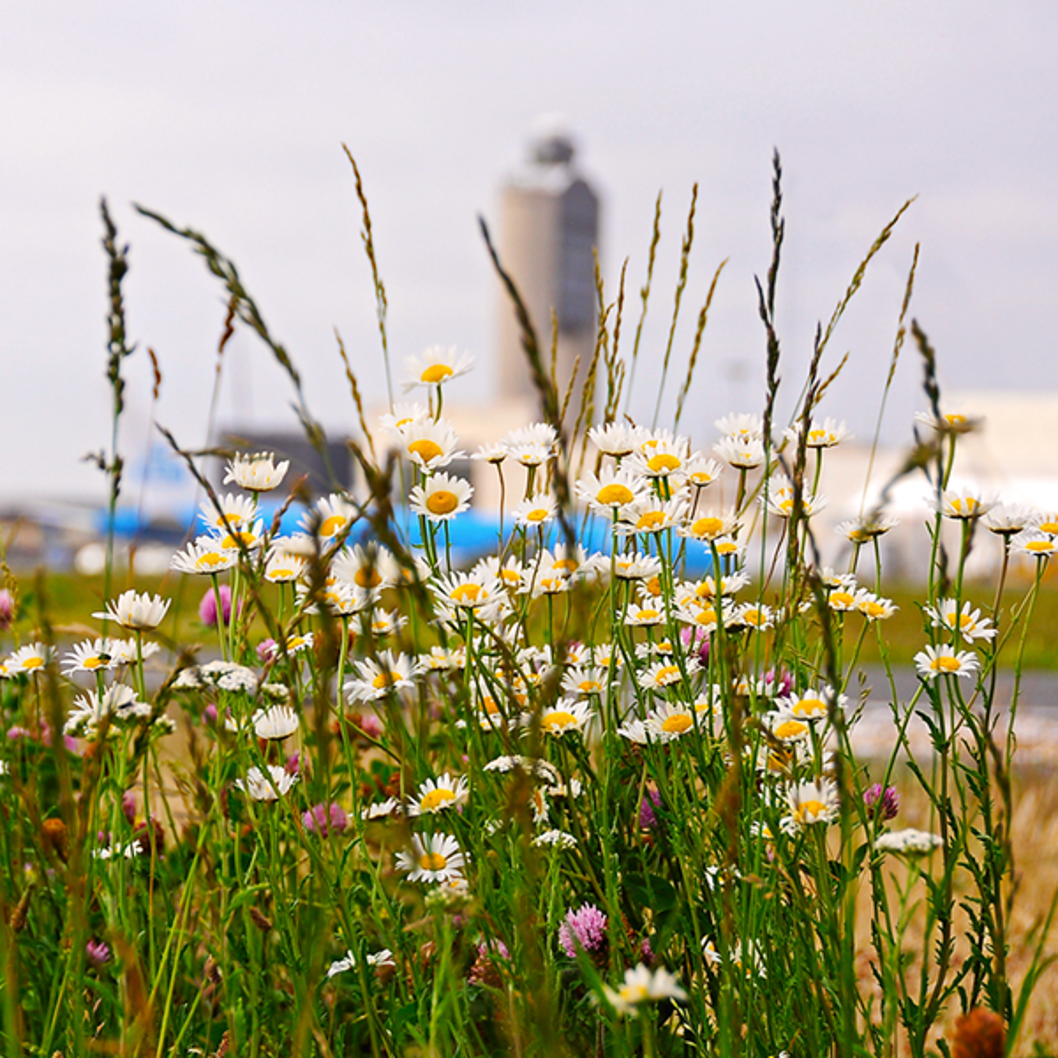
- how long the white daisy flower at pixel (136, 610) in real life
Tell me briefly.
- Physically, the white daisy flower at pixel (136, 610) is about 47 millimeters in length.
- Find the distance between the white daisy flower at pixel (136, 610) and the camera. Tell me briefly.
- From the lens, the white daisy flower at pixel (136, 610) is about 1088 millimeters away.
